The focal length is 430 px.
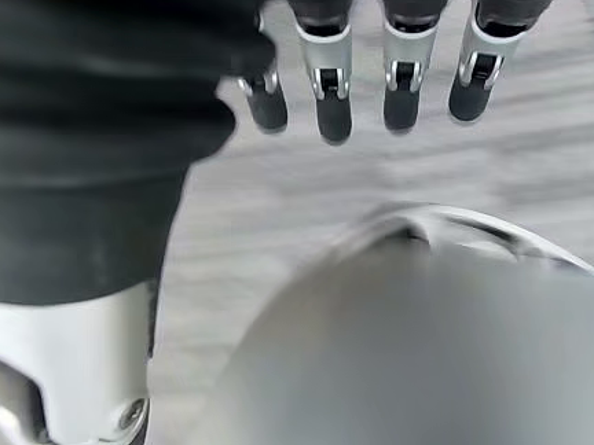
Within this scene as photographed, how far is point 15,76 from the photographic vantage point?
0.042 m

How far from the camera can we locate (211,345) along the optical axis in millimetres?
687

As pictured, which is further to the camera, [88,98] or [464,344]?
[464,344]

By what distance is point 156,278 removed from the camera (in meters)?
0.064

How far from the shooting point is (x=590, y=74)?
22.36 inches

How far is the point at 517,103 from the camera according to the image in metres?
0.590

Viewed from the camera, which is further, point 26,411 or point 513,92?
point 513,92

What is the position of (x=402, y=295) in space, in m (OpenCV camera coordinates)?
(0.048, 0.033, 0.194)

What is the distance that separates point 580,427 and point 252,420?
11.9 cm

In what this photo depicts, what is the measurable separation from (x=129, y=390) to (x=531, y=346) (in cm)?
15.3

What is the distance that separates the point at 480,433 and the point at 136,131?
14.4 cm

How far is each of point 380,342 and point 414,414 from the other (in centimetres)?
3.4

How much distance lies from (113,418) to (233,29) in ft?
0.195

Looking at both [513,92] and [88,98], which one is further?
[513,92]

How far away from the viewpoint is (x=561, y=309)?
18.1cm

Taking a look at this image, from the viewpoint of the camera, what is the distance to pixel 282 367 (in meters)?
0.190

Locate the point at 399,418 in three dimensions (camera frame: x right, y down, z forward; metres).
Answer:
(0.035, 0.067, 0.146)

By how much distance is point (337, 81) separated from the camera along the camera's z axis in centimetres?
13.3

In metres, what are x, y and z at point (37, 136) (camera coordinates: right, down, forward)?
(-0.026, -0.009, 0.044)

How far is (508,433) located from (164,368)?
65.8cm

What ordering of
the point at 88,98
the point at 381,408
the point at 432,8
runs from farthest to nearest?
the point at 381,408
the point at 432,8
the point at 88,98

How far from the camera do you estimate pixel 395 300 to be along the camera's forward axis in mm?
194

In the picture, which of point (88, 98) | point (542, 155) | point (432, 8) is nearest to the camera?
point (88, 98)
